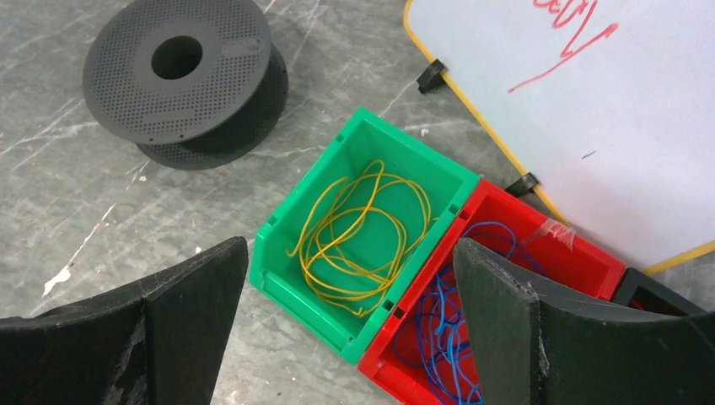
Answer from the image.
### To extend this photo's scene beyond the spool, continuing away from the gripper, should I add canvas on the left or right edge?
Left.

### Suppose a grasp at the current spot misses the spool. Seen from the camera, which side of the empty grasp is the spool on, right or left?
Left.

